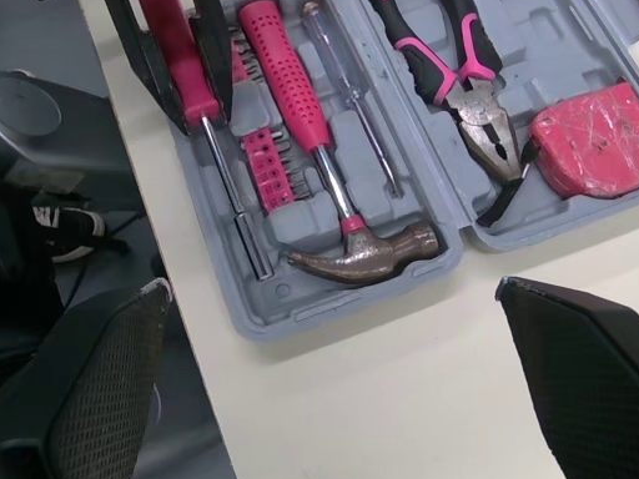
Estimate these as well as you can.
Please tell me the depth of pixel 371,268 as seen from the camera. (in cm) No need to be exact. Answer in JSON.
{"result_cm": 24}
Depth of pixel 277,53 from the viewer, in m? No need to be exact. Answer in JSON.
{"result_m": 0.28}
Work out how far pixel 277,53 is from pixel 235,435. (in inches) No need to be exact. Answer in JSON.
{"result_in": 8}
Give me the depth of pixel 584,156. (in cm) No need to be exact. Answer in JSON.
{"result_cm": 25}
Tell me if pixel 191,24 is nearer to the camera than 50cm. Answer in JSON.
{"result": true}
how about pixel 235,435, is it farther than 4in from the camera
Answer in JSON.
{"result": true}
